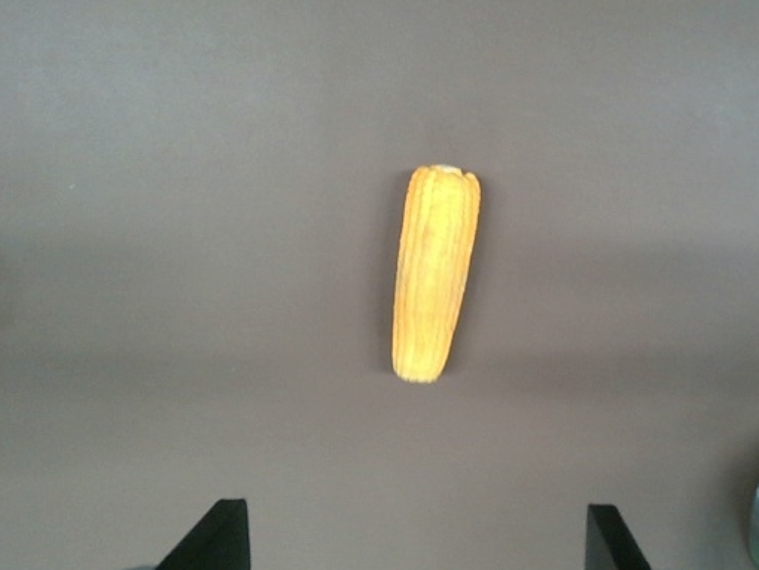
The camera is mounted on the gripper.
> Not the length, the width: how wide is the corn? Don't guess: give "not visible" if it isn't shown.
5.1 centimetres
